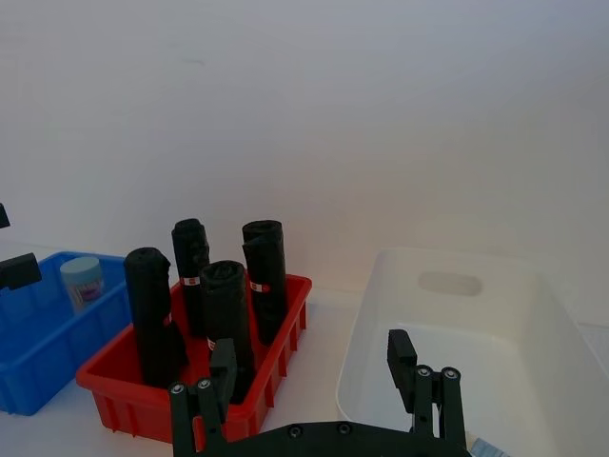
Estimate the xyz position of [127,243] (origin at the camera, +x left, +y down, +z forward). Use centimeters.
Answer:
(33.5, 2.7, 70.9)

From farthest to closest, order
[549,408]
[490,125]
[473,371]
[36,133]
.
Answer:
[36,133]
[490,125]
[473,371]
[549,408]

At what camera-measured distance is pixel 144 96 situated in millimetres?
589

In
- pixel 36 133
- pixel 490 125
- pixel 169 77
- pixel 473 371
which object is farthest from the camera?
pixel 36 133

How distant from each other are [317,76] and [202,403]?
1.526ft

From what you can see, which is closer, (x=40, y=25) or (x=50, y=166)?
(x=40, y=25)

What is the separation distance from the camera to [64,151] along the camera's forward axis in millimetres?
671

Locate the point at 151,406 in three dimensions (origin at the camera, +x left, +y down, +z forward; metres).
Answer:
(0.131, 0.153, 0.322)

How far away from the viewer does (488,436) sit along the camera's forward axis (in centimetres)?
36.2

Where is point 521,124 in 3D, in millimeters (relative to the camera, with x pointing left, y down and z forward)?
(-271, -130, 460)

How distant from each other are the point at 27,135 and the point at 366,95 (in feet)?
2.024

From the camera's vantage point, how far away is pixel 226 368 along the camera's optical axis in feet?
0.485

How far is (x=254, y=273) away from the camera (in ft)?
1.469

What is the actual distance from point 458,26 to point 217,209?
0.431 meters

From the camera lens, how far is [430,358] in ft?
1.515

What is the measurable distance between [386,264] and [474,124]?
8.31 inches

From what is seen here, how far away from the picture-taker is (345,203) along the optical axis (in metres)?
0.563

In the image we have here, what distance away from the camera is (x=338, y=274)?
2.013 feet

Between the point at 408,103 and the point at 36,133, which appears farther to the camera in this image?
the point at 36,133

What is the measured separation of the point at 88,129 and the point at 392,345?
66.7 centimetres

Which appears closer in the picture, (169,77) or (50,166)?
(169,77)

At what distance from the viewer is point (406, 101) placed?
488 millimetres

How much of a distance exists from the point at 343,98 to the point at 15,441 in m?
0.532
